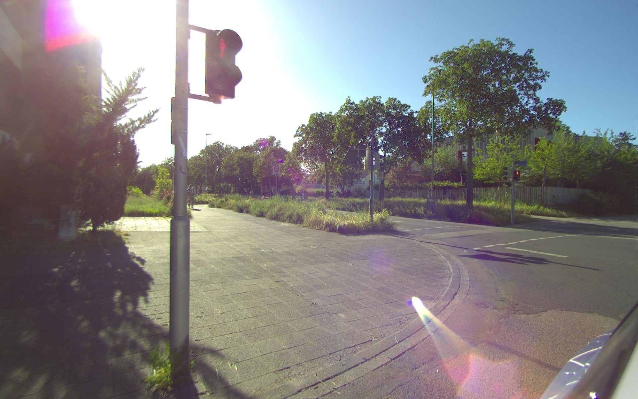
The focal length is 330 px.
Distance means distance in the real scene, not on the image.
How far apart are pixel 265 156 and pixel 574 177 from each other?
38099mm

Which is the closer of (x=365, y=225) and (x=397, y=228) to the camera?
(x=365, y=225)

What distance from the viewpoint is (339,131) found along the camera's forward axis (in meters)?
35.1

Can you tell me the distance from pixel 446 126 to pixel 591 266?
56.2 ft

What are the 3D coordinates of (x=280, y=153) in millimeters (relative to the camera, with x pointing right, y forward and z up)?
(-7912, 75416, 9382)

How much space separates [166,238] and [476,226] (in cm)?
1272

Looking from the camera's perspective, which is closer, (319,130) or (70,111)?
(70,111)

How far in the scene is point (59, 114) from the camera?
28.2 feet

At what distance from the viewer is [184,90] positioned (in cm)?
279

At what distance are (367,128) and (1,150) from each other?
80.3 ft

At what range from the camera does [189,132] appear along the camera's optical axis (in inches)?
112

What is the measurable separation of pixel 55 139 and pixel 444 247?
34.0ft

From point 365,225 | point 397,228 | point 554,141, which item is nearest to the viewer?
point 365,225

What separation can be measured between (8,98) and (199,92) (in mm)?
14439

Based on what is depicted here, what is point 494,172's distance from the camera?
95.9 ft

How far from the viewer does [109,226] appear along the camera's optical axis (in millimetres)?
9287

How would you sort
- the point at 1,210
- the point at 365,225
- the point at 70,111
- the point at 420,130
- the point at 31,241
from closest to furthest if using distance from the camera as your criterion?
the point at 31,241, the point at 1,210, the point at 70,111, the point at 365,225, the point at 420,130

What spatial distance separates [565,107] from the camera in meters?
19.7

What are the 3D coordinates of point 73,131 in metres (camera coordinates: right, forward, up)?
(-5.58, 7.62, 1.42)

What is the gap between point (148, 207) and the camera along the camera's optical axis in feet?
57.7

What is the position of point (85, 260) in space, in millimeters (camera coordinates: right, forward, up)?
(-4271, 6158, -1165)

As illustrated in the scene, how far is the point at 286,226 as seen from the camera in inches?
500
